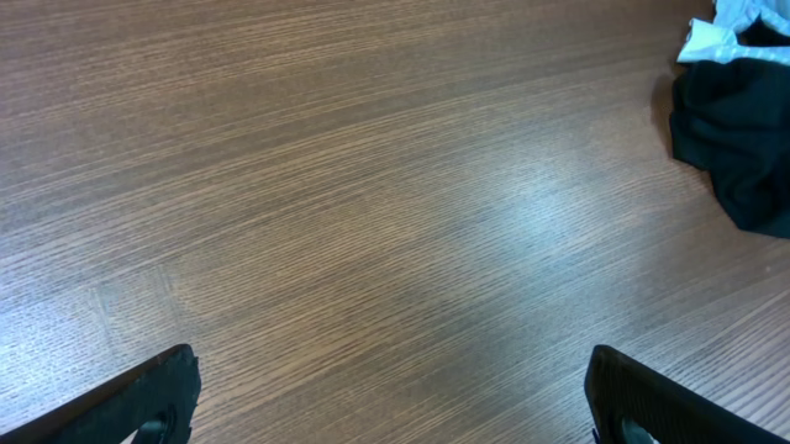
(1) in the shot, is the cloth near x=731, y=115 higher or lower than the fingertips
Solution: Higher.
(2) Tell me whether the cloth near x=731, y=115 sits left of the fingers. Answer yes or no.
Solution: No.
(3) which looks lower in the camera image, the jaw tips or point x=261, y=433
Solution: Point x=261, y=433.
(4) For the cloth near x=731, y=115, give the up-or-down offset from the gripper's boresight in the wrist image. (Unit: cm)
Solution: up 0.4
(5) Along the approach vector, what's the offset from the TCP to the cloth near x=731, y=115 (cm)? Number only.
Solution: 28.5
